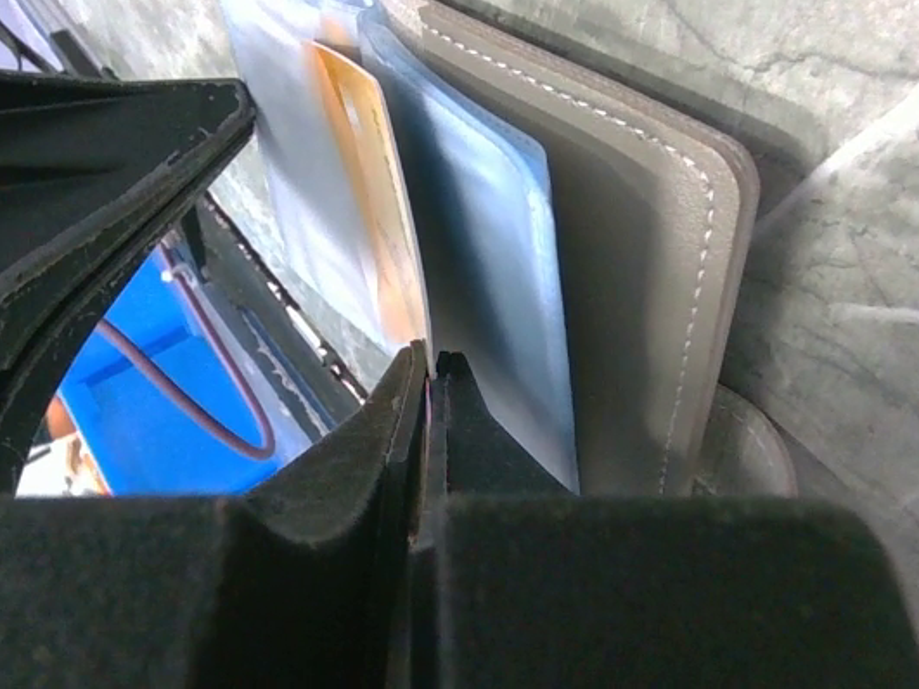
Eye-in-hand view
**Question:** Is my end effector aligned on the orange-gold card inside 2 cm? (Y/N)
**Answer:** N

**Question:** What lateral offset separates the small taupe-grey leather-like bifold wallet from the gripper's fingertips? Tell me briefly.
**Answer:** Probably 3.0 cm right.

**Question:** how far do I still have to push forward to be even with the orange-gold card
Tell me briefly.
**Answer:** 3.0 cm more.

